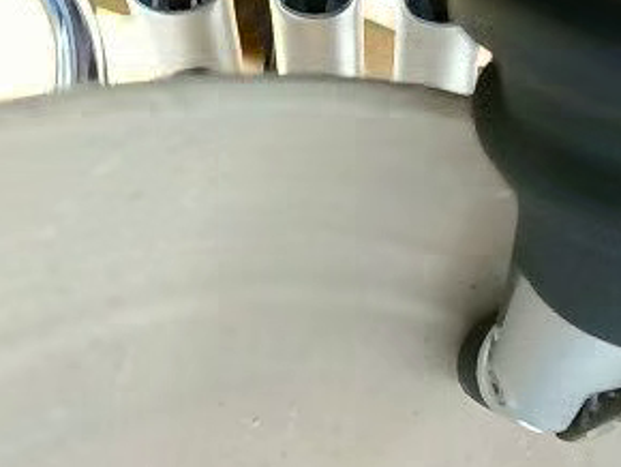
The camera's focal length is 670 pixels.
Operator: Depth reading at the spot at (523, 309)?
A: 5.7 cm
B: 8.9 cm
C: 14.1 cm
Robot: B
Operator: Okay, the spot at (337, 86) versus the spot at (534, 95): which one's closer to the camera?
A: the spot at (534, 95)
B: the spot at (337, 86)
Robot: A
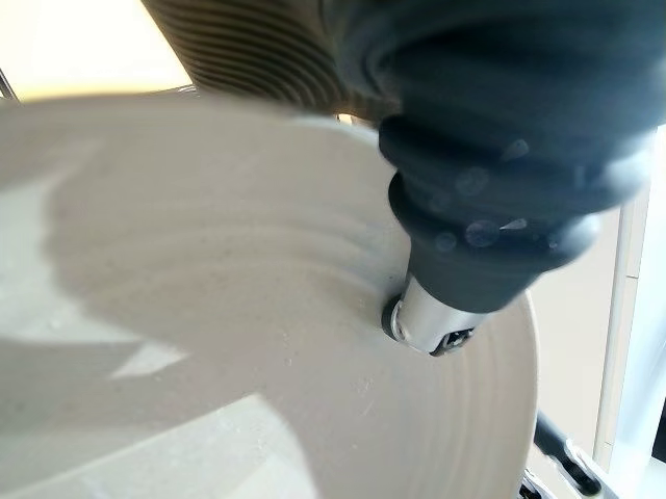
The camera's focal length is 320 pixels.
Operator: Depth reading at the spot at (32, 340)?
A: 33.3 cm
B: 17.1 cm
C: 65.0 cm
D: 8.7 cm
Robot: D
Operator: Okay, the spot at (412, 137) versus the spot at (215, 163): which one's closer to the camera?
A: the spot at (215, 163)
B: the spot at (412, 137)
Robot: B
